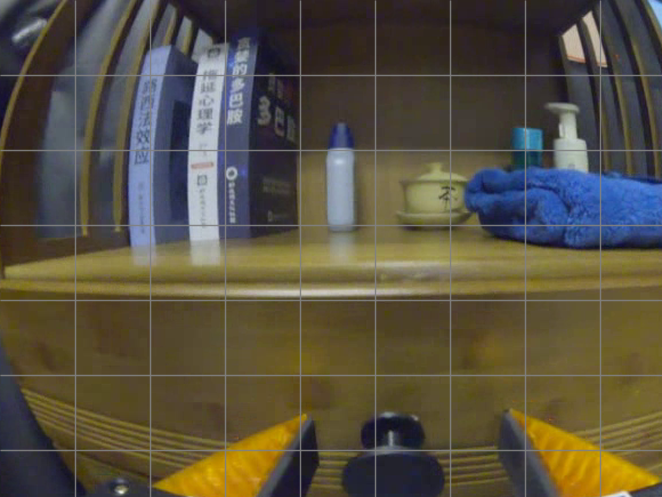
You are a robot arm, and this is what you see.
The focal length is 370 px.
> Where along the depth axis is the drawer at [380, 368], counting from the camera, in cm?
14.0 centimetres.
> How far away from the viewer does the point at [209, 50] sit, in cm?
34.2 centimetres.
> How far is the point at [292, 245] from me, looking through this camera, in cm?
25.9 centimetres.
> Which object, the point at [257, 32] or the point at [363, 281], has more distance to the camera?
The point at [257, 32].
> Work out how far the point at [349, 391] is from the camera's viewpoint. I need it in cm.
14.3 centimetres.
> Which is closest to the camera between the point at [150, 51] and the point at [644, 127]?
The point at [644, 127].
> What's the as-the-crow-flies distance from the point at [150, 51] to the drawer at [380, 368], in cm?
42.1 centimetres.
